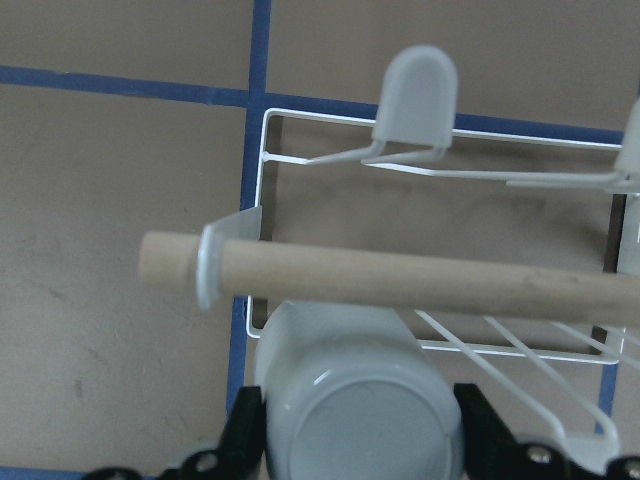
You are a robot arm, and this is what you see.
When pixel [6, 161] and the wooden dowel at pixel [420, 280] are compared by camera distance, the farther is pixel [6, 161].
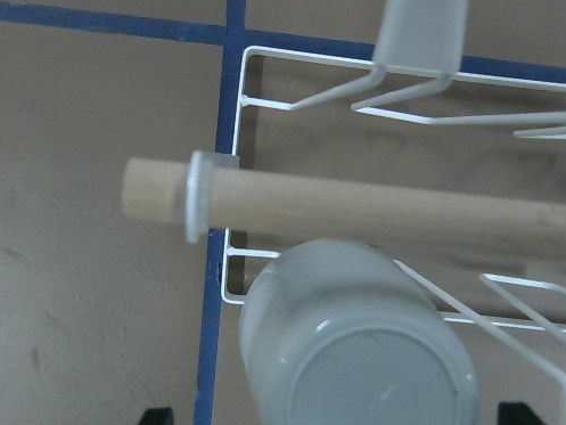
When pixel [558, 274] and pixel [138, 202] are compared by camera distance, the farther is pixel [558, 274].
